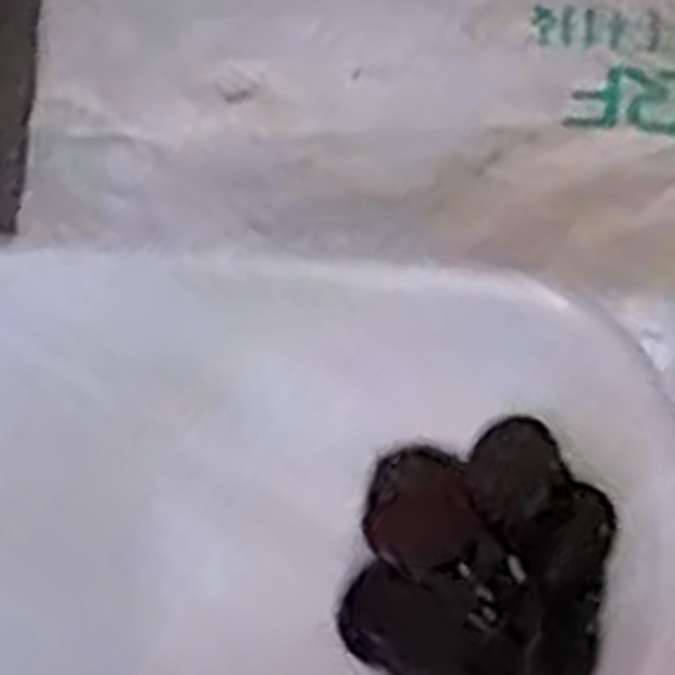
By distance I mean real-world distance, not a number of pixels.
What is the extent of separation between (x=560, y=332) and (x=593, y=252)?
0.485 m

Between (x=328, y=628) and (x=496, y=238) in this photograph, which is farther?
(x=496, y=238)

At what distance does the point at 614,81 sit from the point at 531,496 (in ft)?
1.992

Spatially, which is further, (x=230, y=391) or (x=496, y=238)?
(x=496, y=238)

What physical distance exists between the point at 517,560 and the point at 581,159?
1.831 feet

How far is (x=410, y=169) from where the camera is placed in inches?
40.40

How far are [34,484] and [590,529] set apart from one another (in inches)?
6.78

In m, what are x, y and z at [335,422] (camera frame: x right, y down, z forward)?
(-0.001, 0.028, 0.532)

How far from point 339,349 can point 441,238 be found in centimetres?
44.9

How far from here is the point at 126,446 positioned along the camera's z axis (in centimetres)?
51.5

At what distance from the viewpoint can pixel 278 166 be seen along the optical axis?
103.3 cm

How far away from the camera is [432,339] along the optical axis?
20.99 inches

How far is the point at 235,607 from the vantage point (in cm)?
51.0

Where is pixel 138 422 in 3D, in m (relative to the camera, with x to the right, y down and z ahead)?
(-0.063, 0.027, 0.517)

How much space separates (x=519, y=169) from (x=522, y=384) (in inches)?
20.49

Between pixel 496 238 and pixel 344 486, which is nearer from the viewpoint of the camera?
pixel 344 486

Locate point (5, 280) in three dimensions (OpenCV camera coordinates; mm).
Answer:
(-108, -19, 526)

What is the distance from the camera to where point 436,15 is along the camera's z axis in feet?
3.647

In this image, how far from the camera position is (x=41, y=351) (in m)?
0.516

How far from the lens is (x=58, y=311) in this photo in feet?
1.710

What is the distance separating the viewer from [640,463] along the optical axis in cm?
49.8
